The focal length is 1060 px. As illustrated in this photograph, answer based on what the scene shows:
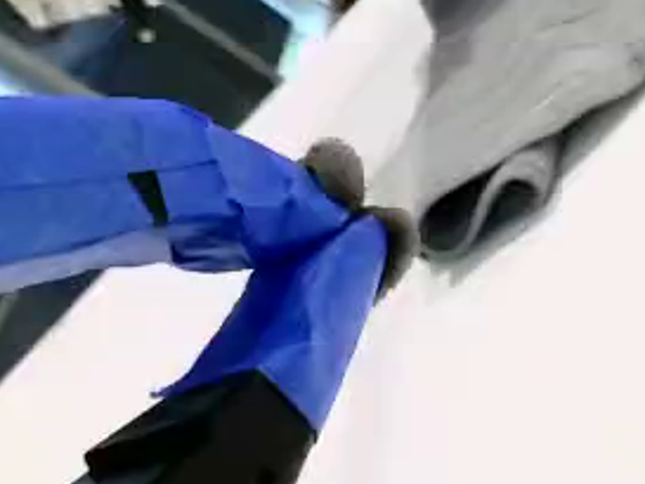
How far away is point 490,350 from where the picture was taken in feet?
1.053

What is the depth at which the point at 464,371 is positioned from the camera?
327mm

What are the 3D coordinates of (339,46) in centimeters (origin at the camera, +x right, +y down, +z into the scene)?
(0.9, -11.4, 61.7)

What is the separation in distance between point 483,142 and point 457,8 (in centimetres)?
12.3

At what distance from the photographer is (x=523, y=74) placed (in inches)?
15.29

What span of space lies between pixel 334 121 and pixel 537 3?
0.165m

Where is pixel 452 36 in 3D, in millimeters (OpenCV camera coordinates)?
(58, -93, 475)

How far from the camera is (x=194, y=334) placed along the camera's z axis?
54.2 cm

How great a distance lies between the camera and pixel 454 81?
0.443m

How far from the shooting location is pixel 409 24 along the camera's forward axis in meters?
0.532

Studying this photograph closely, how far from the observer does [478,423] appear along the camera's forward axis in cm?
30.8

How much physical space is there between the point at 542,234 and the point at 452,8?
191 mm

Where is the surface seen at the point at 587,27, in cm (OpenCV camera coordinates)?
(9.4, -7.6, 36.8)

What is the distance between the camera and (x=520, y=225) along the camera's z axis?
342 millimetres

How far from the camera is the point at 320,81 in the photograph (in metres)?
0.612
